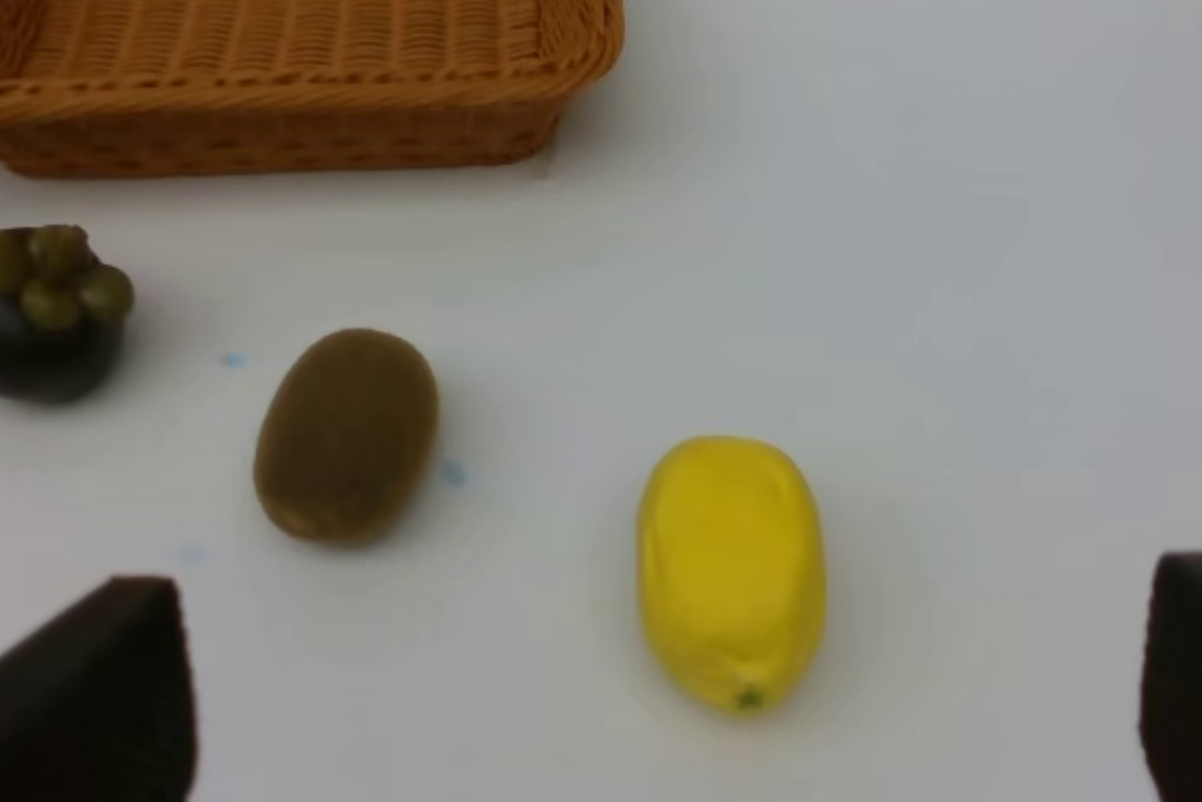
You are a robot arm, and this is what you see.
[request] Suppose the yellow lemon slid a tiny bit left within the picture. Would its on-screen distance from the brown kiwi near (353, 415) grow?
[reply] No.
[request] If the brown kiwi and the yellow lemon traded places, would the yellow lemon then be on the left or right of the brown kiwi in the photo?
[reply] Left.
